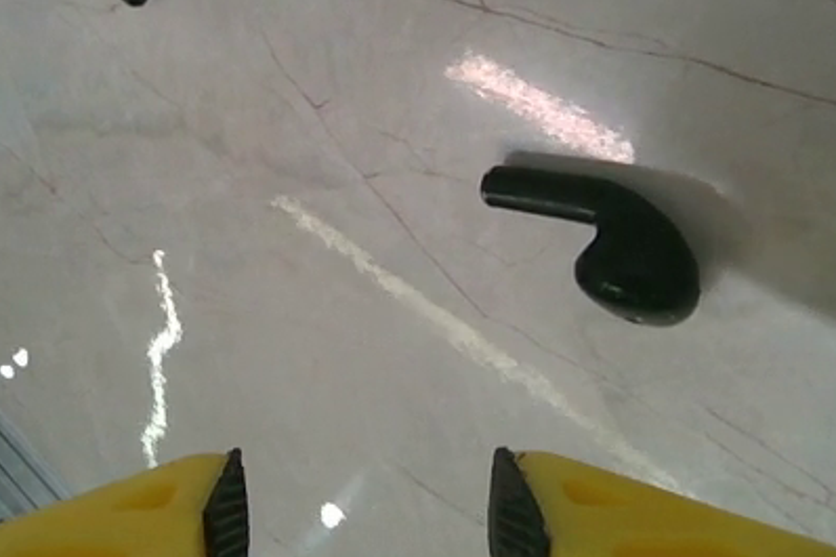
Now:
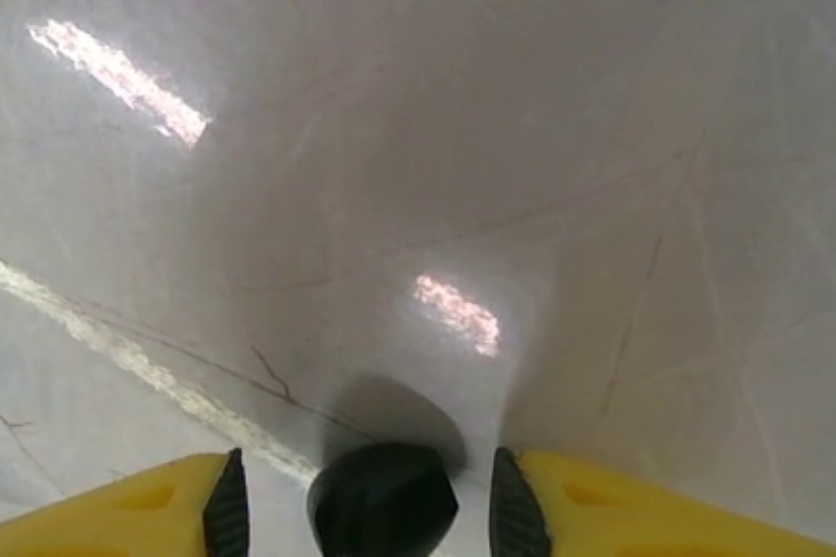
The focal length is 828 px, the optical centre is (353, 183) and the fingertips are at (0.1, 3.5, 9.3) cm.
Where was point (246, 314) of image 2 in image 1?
out of view
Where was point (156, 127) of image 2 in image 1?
out of view
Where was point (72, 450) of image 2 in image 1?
[354, 121]
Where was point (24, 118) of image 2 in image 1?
out of view
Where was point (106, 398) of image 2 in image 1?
[367, 58]
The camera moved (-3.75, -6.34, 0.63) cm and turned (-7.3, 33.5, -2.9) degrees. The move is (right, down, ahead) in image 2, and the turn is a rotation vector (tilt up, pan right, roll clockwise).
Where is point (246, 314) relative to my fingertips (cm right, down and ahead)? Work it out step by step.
Same point in image 1: out of view, so can't triangulate
Estimated depth ~ 9.0 cm
Right of the camera = (x - centre x) * depth / focal length = (246 - 353) * 9.0 / 828 = -1.2 cm
Down from the camera = (y - centre y) * depth / focal length = (314 - 183) * 9.0 / 828 = 1.4 cm
Offset = (right, down, depth) - fingertips = (-1.2, 1.4, 9.0) - (0.1, 3.5, 9.3) = (-1.3, -2.1, -0.3) cm
Would closing now pinch that exact spot? no
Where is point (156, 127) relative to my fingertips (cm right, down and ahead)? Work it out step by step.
Same point in image 1: out of view, so can't triangulate
Estimated depth ~ 8.1 cm
Right of the camera = (x - centre x) * depth / focal length = (156 - 353) * 8.1 / 828 = -1.9 cm
Down from the camera = (y - centre y) * depth / focal length = (127 - 183) * 8.1 / 828 = -0.5 cm
Offset = (right, down, depth) - fingertips = (-1.9, -0.5, 8.1) - (0.1, 3.5, 9.3) = (-2.0, -4.0, -1.2) cm
Would closing now pinch that exact spot? no
